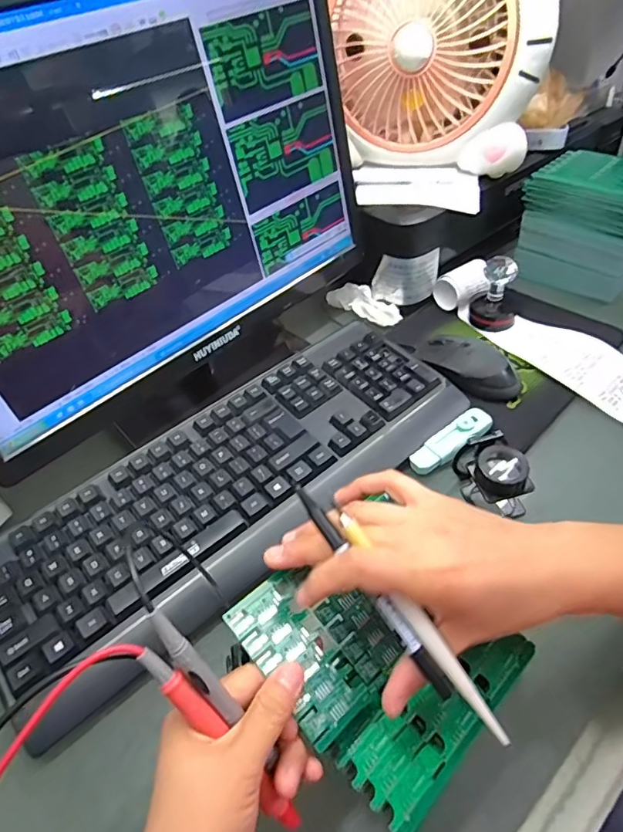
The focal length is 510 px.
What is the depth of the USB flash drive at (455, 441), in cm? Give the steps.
Opposite edges: (413, 471), (487, 413)
Actual size across the line of sight ~ 8.6 cm
Size in the image = sqrt((487 - 413)**2 + (471 - 413)**2) = 94 px
Distance = focal length * actual size / size in the image = 510 * 8.6 / 94 = 46.7 cm
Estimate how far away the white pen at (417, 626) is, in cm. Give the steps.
Opposite edges: (340, 520), (509, 740)
Actual size across the line of sight ~ 14.5 cm
Size in the image = sqrt((509 - 340)**2 + (740 - 520)**2) = 277 px
Distance = focal length * actual size / size in the image = 510 * 14.5 / 277 = 26.7 cm
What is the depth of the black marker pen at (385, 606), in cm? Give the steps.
Opposite edges: (296, 488), (450, 696)
Actual size across the line of sight ~ 13.9 cm
Size in the image = sqrt((450 - 296)**2 + (696 - 488)**2) = 259 px
Distance = focal length * actual size / size in the image = 510 * 13.9 / 259 = 27.4 cm
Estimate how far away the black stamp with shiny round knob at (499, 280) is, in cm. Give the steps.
Opposite edges: (498, 255), (492, 332)
Actual size across the line of sight ~ 8.6 cm
Size in the image = sqrt((498 - 492)**2 + (332 - 255)**2) = 77 px
Distance = focal length * actual size / size in the image = 510 * 8.6 / 77 = 57.0 cm
